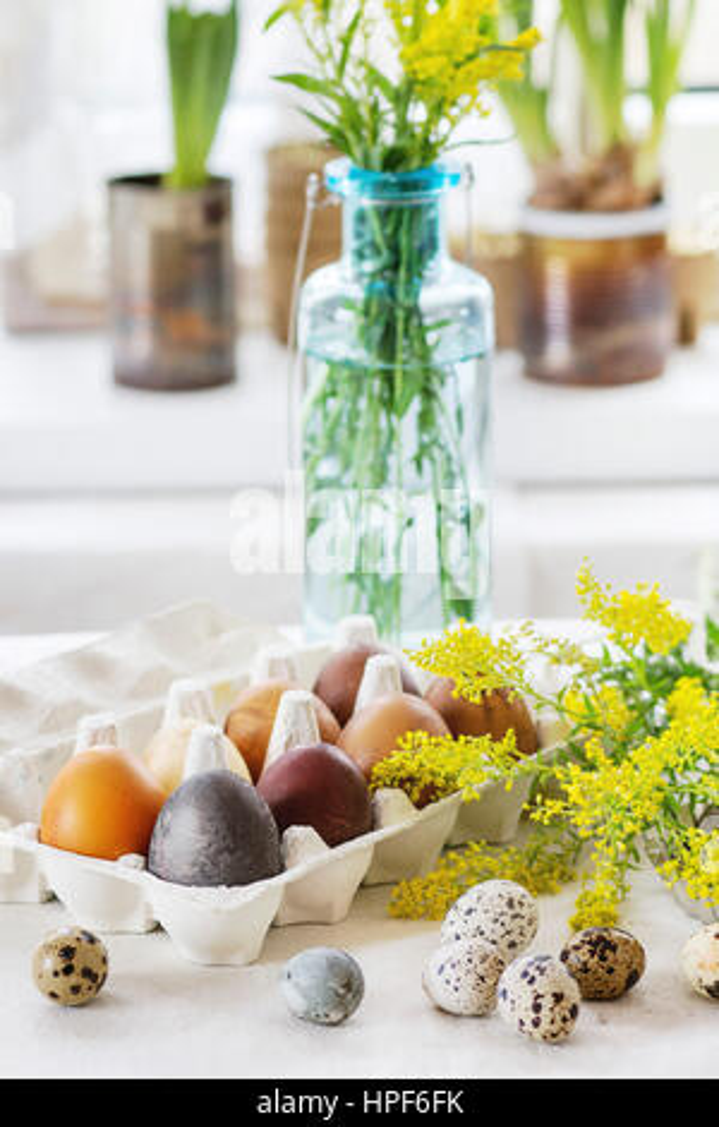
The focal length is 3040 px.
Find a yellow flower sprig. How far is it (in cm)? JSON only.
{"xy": [449, 766], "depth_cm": 110.3}
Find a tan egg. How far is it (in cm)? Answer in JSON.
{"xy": [264, 718], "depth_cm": 117.0}
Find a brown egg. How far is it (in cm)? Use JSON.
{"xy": [101, 806], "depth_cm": 109.6}
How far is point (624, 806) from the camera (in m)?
1.084
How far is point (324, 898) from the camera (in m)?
1.104
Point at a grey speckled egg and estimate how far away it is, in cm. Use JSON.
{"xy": [494, 917], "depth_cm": 106.7}
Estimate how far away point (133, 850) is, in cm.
109.9
